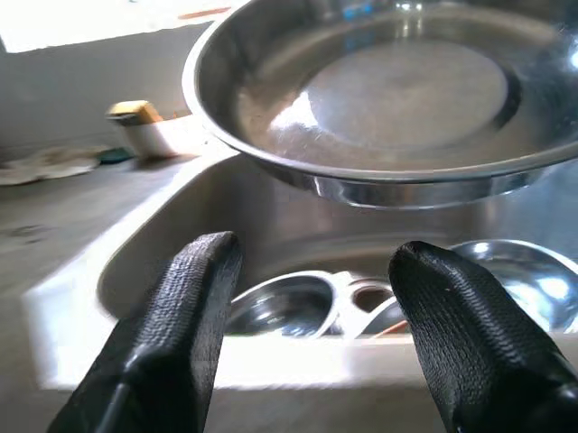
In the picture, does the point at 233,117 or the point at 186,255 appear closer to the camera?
the point at 186,255

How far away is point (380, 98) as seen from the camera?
0.559 feet

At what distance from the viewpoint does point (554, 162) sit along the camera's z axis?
3.34 inches

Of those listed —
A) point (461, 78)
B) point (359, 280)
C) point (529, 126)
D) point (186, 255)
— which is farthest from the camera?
point (359, 280)

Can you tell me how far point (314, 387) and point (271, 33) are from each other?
6.73 inches

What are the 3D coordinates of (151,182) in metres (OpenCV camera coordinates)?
(-0.174, -0.042, 0.456)

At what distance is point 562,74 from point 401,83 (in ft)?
0.214

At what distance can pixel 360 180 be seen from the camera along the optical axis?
0.313 feet

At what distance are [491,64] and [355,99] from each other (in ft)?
0.217

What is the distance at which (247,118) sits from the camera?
0.561 feet

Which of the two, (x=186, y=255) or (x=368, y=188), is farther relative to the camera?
(x=368, y=188)

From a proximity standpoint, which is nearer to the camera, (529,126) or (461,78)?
(529,126)

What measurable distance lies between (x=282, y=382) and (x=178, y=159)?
1.519ft

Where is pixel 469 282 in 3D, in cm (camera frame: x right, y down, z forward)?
(3.4, 1.3, 7.1)

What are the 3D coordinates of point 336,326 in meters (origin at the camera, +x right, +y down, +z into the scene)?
(0.045, 0.112, 0.373)

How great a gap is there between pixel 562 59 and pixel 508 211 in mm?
375

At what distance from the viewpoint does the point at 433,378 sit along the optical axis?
0.078m

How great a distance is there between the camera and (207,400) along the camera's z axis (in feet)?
0.235

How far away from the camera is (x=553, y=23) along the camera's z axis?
0.545ft

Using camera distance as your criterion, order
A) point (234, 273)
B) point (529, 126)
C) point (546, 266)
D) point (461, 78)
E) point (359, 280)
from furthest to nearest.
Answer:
point (359, 280)
point (546, 266)
point (461, 78)
point (529, 126)
point (234, 273)

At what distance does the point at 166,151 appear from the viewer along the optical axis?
1.830ft

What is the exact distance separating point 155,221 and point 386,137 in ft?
0.805

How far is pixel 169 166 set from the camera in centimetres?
51.4
